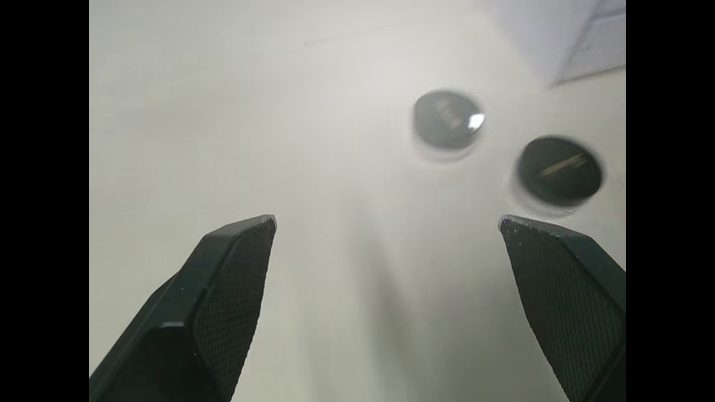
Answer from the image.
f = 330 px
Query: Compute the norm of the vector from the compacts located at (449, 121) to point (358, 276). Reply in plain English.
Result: Close to 13.0 cm.
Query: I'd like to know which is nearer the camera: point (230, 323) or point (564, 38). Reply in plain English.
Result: That would be point (230, 323).
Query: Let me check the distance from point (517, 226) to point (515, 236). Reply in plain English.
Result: My estimate is 0.3 cm.
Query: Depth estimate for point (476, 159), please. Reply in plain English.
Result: Estimated at 24.9 cm.
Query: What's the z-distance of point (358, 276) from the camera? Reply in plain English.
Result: About 20.7 cm.
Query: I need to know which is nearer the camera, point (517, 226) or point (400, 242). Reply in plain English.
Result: Point (517, 226) is nearer.
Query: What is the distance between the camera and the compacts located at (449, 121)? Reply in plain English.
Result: Close to 24.0 cm.
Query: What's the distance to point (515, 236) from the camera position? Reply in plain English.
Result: 9.3 cm or so.
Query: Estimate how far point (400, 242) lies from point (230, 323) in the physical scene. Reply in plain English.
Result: About 15.9 cm, straight-line.
